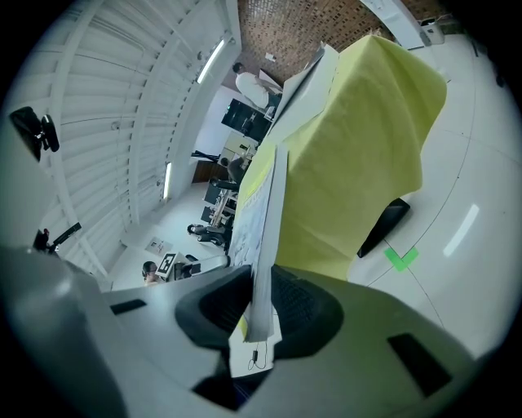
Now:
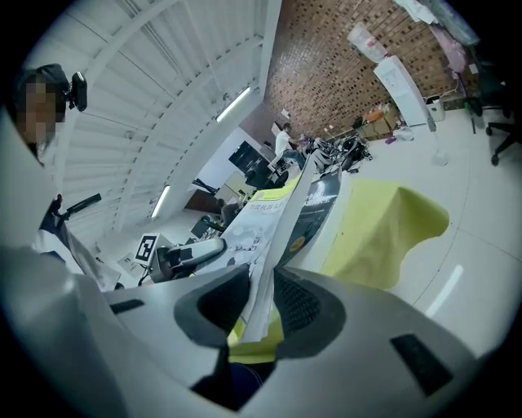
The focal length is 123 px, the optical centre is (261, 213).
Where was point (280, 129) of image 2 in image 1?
[269, 75]
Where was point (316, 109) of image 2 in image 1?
[302, 46]
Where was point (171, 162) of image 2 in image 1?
[165, 139]
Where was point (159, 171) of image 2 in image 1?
[156, 153]
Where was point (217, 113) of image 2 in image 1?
[196, 75]
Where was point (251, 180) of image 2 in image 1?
[250, 131]
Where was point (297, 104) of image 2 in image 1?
[280, 45]
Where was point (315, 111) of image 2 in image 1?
[302, 47]
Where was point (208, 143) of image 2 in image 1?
[195, 109]
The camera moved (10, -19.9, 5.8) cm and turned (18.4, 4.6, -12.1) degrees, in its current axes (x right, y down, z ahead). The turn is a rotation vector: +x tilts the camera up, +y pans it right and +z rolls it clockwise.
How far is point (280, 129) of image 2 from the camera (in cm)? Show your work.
Match in image 1: (269, 75)
Lens distortion: too large to triangulate
Depth ≈ 432.2 cm
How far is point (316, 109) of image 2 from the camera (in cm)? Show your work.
Match in image 1: (302, 46)
Lens distortion: too large to triangulate
Depth ≈ 230.9 cm
